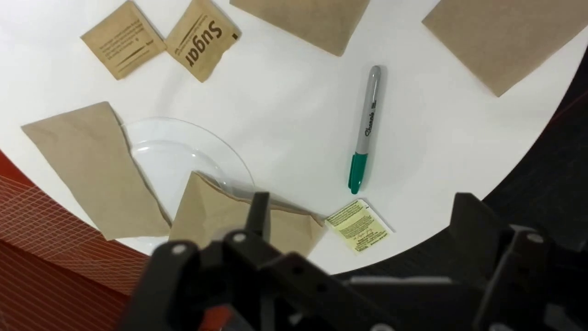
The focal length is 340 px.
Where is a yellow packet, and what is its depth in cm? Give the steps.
Position in the image: (359, 226)
Edge pixels: (342, 239), (374, 212)
Apparent span = sqrt((374 - 342)**2 + (239 - 212)**2) = 42 px
True span ~ 5.2 cm
Distance from the camera = focal length * true span / apparent span = 340 * 5.2 / 42 = 42.1 cm
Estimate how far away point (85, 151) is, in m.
0.364
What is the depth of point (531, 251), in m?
0.105
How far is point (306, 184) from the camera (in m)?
0.373
